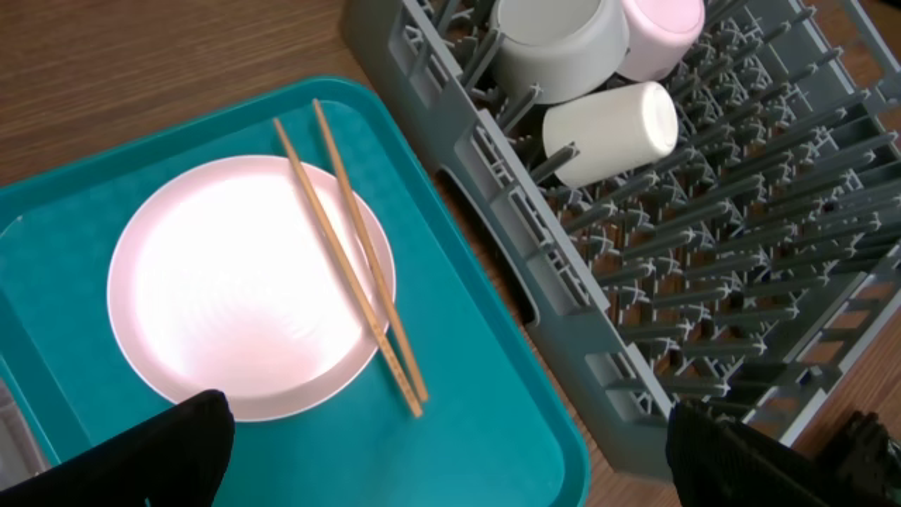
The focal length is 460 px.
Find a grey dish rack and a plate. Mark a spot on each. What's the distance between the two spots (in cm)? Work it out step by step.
Grey dish rack: pixel (706, 268), depth ≈ 43.3 cm
Plate: pixel (235, 321), depth ≈ 32.2 cm
Offset in the image plane ≈ 39.6 cm
Depth offset = 43.3 − 32.2 = 11.1 cm
Total distance = √(offset in the image plane² + depth offset²) = √(39.6² + 11.1²) = 41.1 cm
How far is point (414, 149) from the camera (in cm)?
39.7
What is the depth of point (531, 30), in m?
0.350
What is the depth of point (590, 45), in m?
0.341
